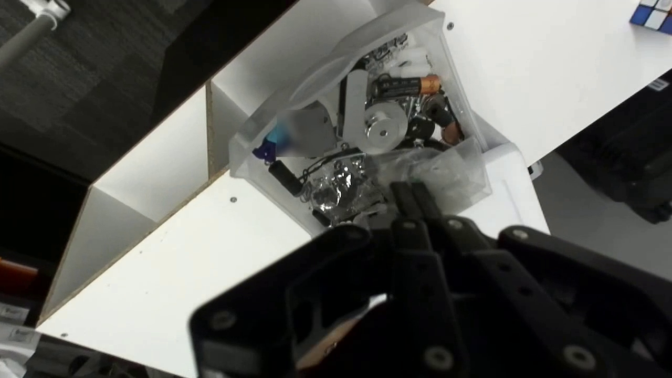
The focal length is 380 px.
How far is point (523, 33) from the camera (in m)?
0.420
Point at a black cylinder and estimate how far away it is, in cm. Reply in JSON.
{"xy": [285, 177], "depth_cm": 30.0}
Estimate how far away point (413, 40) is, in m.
0.261
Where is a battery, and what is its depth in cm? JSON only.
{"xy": [401, 86], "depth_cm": 27.4}
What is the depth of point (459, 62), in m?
0.420
